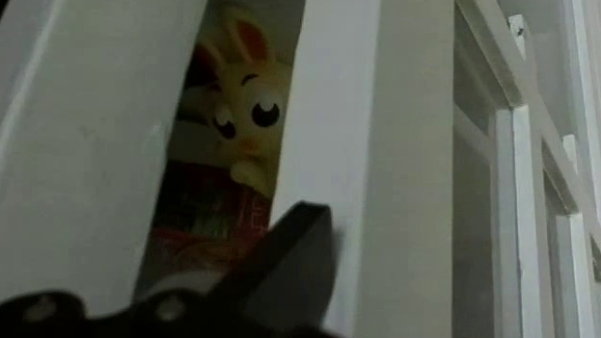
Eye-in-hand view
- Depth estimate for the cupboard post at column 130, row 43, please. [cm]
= 19.2
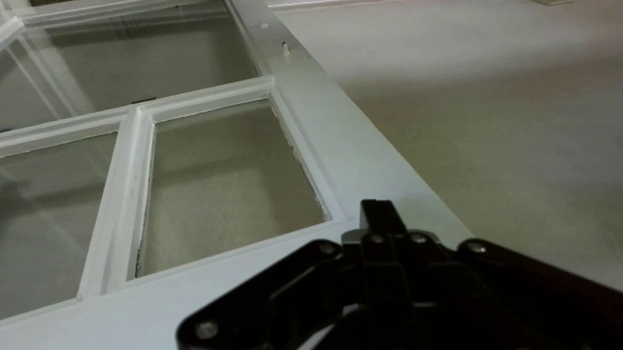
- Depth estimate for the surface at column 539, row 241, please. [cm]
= 35.1
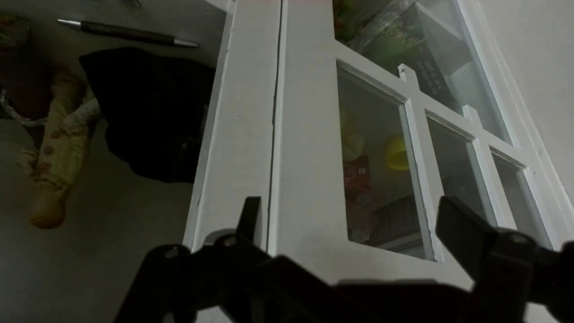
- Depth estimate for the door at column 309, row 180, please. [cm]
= 23.1
